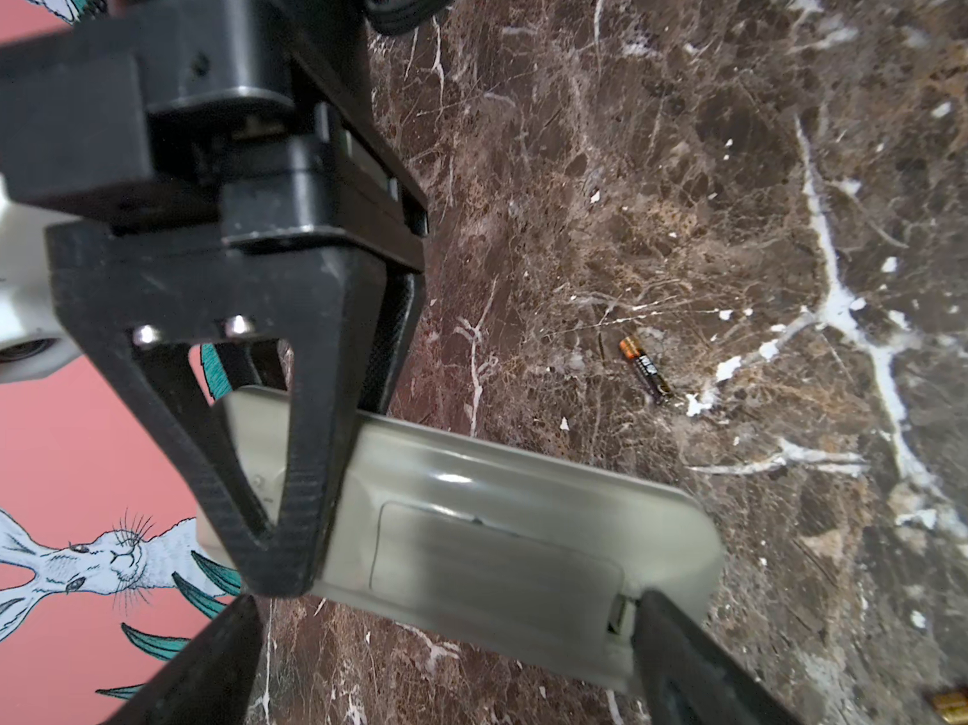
Depth reading at the remote control seen at <507, 552>?
A) 8 inches
B) 4 inches
B
Align with the remote control seen at <507, 552>: left or right?
A) left
B) right
B
